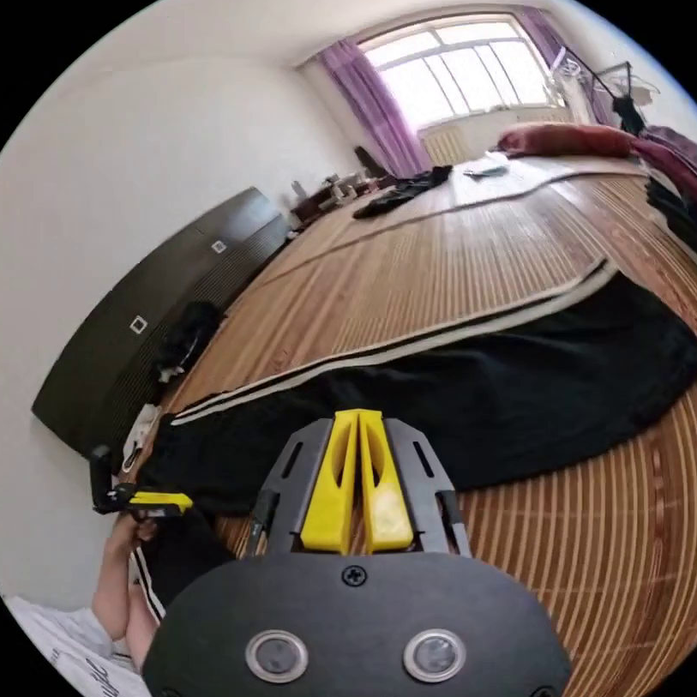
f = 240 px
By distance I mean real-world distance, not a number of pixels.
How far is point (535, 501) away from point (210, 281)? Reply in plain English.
The segment joining point (535, 501) and point (210, 281) has a length of 177.7 cm.

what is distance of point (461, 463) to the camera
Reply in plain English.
The depth of point (461, 463) is 18.9 cm.

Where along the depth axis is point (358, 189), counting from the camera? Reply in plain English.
Measured from the camera, point (358, 189) is 236.4 cm away.

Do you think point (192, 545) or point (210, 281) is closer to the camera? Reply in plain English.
Of point (192, 545) and point (210, 281), the shallower in depth is point (192, 545).

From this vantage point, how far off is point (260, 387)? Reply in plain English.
The distance between the lens and point (260, 387) is 46.7 cm.

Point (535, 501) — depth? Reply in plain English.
Relative to the camera, point (535, 501) sits at a depth of 13.2 cm.

